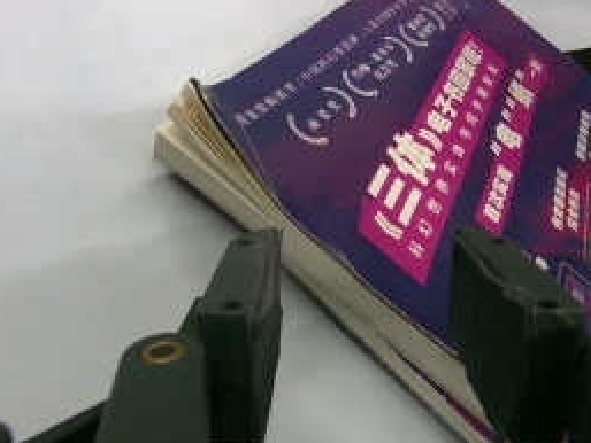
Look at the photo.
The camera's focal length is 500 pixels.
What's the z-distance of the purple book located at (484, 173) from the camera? Approximately 17.1 cm.
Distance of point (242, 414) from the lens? Approximately 7.2 cm.
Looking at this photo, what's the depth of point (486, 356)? Approximately 8.0 cm.
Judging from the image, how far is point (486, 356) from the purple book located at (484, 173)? Approximately 10.5 cm.
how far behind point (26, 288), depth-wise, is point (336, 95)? Approximately 3.9 cm.
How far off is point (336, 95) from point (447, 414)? Approximately 10.5 cm.
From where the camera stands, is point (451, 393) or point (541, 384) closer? Point (541, 384).
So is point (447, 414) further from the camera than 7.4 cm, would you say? Yes.
